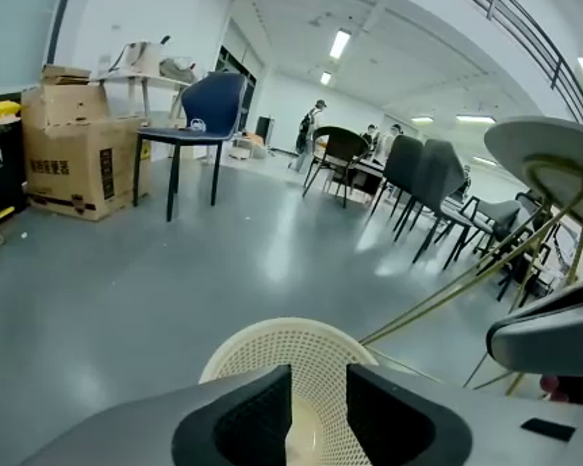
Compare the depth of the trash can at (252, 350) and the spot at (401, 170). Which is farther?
the spot at (401, 170)
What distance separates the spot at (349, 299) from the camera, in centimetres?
approx. 81.9 centimetres
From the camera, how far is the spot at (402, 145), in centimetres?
approx. 158.0 centimetres
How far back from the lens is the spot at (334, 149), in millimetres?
approx. 1783 millimetres
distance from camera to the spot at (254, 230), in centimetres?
approx. 117.6 centimetres
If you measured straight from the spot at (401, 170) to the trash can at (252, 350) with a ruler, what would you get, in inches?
approx. 72.4 inches
